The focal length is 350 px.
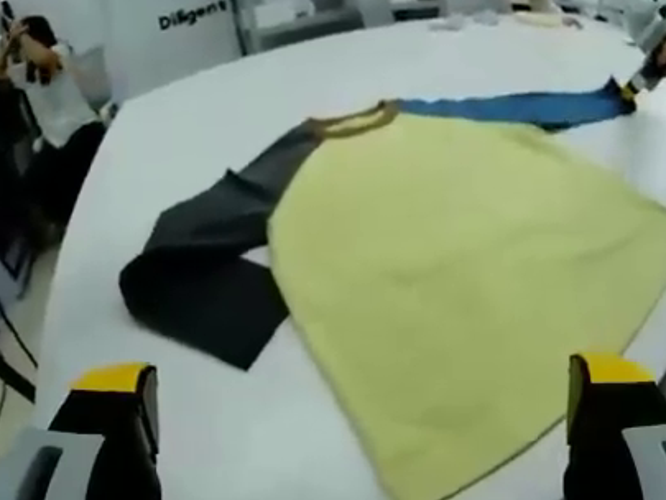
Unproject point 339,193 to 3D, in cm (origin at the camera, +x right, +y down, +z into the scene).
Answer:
(0.6, -5.7, 34.7)

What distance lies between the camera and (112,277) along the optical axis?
31.2 cm

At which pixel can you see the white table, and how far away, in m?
(222, 467), 0.176 m

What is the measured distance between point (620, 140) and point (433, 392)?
0.438 m

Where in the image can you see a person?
[50,89]

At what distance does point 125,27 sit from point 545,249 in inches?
108.91

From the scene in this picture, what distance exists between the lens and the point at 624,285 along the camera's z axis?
20.4 centimetres

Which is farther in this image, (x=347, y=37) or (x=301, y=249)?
(x=347, y=37)

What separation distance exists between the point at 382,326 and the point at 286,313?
0.070 metres

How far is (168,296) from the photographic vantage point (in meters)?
0.270

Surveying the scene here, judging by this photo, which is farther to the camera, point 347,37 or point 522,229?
point 347,37

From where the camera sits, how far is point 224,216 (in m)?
0.338

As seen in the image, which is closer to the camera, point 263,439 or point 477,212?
point 263,439

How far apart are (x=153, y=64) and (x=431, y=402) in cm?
273.7

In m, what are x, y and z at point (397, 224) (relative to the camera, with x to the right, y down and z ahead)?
(0.056, -0.022, 0.302)

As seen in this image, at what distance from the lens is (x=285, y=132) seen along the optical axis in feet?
1.576

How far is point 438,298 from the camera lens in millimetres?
239

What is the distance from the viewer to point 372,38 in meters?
0.912

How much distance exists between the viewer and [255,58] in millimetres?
921
